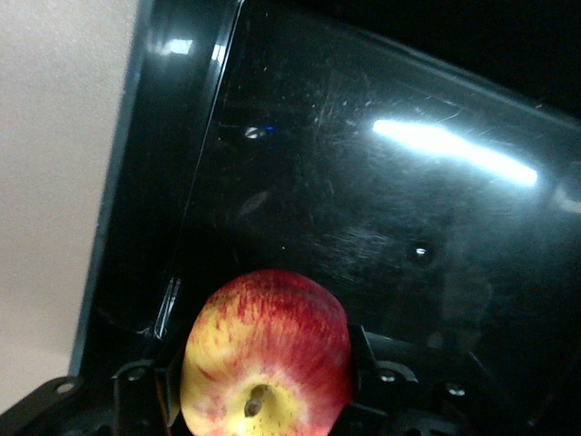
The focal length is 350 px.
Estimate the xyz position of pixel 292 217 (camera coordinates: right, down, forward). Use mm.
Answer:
(0, -3, 211)

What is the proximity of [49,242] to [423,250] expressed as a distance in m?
0.23

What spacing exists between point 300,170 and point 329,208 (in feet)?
0.10

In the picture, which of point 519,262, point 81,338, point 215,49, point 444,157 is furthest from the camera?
point 519,262

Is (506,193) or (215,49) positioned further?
(506,193)

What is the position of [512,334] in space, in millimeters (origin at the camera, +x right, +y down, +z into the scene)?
(153, 79, 243)

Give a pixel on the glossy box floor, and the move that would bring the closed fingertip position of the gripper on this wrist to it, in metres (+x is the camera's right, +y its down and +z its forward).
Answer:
(380, 199), offset (0.063, -0.076, 0.047)

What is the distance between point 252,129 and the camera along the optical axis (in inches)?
7.68

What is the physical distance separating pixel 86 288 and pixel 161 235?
7.6 centimetres

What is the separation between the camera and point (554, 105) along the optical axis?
19.8 centimetres

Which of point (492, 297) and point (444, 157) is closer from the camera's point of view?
point (444, 157)

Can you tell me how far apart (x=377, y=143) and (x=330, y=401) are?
0.14m

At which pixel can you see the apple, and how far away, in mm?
(268, 354), 114 mm

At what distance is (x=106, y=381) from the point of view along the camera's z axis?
15.3cm

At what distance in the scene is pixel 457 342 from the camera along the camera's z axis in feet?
0.80

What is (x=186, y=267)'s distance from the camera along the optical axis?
0.708 feet

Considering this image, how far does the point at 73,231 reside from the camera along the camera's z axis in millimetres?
211

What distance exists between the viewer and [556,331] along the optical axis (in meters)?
0.24

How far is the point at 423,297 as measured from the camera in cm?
23.1
